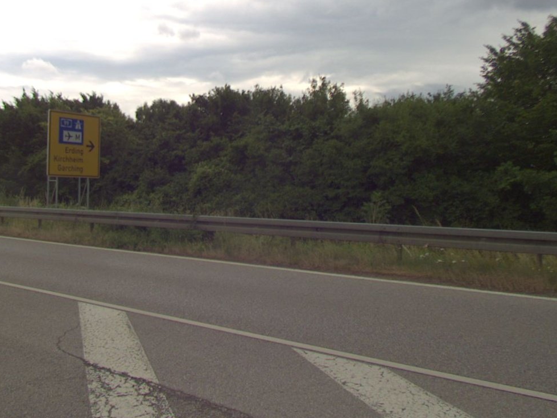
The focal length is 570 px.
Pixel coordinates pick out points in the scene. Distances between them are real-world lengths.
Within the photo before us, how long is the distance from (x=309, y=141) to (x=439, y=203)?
229 inches

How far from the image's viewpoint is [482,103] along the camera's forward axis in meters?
20.4

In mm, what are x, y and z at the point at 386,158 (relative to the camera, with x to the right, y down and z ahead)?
(3709, -1773, 20837)

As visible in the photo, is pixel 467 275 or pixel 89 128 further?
pixel 89 128

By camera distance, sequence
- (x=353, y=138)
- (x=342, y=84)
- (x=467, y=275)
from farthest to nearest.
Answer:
(x=342, y=84) → (x=353, y=138) → (x=467, y=275)

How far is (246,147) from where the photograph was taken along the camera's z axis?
928 inches

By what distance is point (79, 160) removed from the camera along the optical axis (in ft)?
56.7

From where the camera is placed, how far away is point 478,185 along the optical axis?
19.9m

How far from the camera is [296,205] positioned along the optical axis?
20.7 m

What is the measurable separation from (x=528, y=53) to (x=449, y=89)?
9.81ft

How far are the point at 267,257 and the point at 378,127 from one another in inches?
441

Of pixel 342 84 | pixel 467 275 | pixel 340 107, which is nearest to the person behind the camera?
pixel 467 275

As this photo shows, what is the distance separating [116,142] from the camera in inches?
1127

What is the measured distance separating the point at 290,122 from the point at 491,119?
8.48m

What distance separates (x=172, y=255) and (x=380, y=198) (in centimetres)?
980

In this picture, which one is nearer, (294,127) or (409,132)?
(409,132)

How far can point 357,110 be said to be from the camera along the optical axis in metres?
22.4

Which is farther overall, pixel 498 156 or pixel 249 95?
pixel 249 95

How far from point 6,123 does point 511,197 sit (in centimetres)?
2415

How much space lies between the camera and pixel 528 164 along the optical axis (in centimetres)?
2194

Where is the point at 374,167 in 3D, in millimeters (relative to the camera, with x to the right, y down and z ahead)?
(3153, -1407, 20012)

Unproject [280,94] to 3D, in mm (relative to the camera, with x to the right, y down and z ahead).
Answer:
(74, -5361, 27533)

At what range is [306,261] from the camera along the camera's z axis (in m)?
9.89
